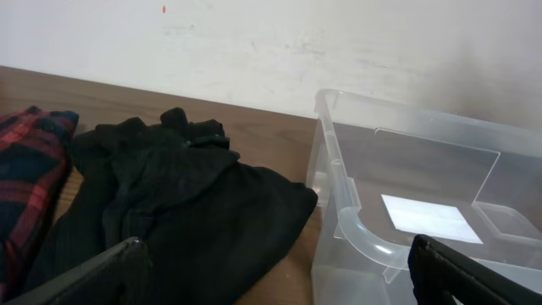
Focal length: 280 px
(1) Someone wants to drag the plaid shirt at column 36, row 130 to the container at column 418, row 170. Do they drag it right or left in the picture?
1. left 2. right
Solution: 2
(2) Does 92 mm of forward motion overshoot the plaid shirt at column 36, row 130, in terms of where the gripper's fingertips end up?
1. No 2. Yes
Solution: 1
(3) Say the robot moves its gripper 120 mm forward in the direction it's pointing. Would the fingertips end up past where they'd be level with the container at column 418, row 170?
1. Yes 2. No
Solution: 2
